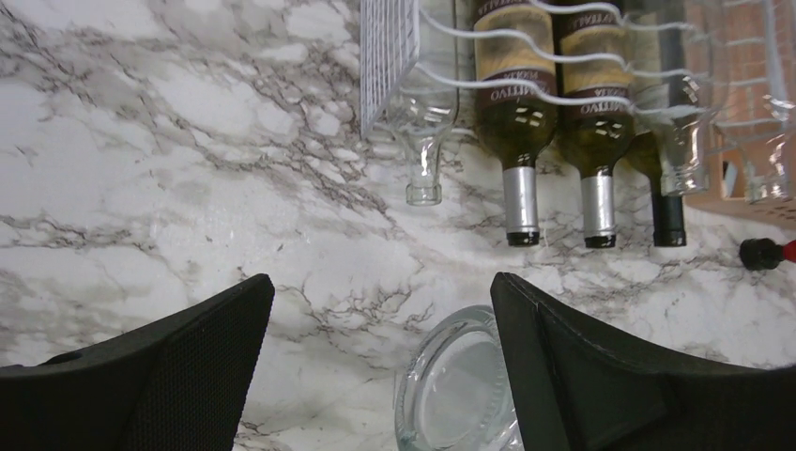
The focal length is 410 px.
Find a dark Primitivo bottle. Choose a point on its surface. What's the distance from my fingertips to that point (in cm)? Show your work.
Where the fingertips would meet: pixel (381, 282), depth ≈ 14.9 cm
Dark Primitivo bottle: pixel (642, 157), depth ≈ 42.4 cm
Ahead = object depth − fingertip depth = 42.4 − 14.9 = 27.5 cm
Right of the fingertips ≈ 26.0 cm
Down from the fingertips ≈ -9.5 cm
Straight-line distance = √(ahead² + right² + down²) = √(27.5² + 26.0² + (-9.5)²) = 39.0 cm
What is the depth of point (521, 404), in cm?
11.9
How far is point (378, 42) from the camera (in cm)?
31.3
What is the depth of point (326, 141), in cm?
36.3
